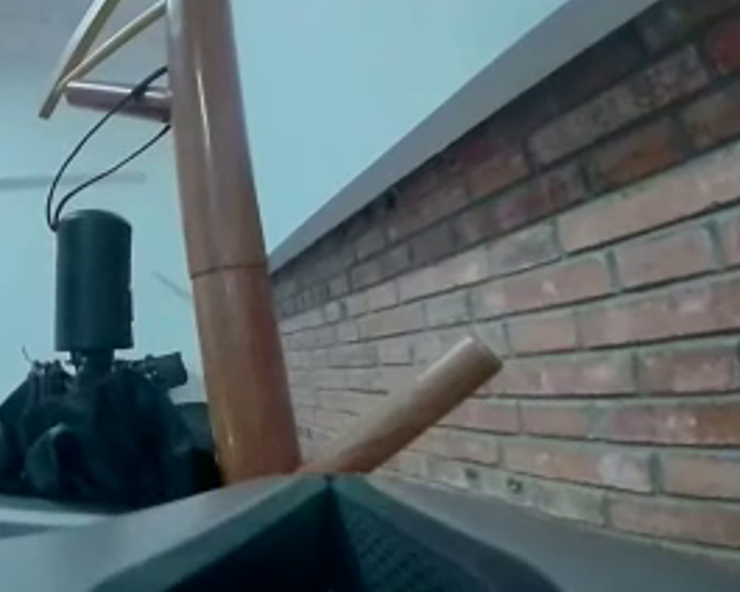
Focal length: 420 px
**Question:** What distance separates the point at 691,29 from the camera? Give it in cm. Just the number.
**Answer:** 32.4

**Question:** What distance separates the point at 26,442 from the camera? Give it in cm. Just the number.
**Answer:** 12.2

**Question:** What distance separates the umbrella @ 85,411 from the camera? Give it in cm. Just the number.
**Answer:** 13.0

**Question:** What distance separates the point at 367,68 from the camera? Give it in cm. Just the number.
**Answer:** 57.4

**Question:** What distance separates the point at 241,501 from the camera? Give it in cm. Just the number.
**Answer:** 9.2

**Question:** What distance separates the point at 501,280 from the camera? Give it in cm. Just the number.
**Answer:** 60.0

